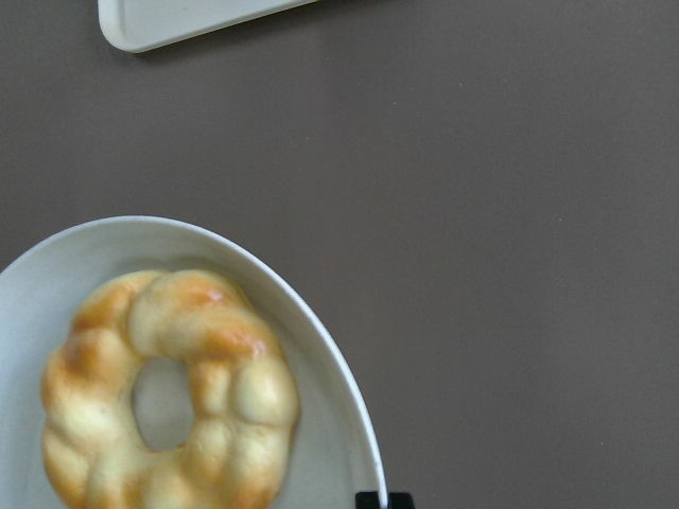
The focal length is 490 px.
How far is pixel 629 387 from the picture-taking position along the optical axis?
27.0 centimetres

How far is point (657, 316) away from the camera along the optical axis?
26.7cm

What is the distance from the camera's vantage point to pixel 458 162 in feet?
0.994

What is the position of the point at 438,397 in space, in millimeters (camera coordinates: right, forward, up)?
(60, 301, -88)

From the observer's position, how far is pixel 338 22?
33.1cm

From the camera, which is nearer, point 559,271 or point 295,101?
point 559,271

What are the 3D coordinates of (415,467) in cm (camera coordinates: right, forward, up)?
(4.6, 30.3, -13.2)

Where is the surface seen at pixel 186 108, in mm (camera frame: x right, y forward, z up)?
(-115, 365, 107)

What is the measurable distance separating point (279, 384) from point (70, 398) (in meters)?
0.083

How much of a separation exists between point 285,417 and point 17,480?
12.9 cm

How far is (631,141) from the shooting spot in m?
0.274

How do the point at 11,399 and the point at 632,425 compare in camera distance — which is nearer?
the point at 11,399

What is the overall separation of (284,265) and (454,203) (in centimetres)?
12.0

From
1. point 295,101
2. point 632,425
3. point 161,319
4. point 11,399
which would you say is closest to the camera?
point 161,319

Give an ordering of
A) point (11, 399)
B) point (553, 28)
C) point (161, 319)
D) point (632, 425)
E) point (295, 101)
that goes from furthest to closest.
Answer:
point (295, 101) → point (553, 28) → point (632, 425) → point (11, 399) → point (161, 319)

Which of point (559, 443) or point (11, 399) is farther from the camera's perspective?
point (559, 443)

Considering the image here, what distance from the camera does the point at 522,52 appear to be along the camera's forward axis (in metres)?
0.294

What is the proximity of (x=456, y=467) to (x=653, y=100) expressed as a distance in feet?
0.785

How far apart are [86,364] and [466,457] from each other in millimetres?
219

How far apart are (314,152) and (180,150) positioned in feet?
0.350

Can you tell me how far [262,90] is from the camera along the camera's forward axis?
34.6 centimetres

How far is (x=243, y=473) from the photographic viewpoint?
15.6 cm

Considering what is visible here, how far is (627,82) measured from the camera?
0.276 meters
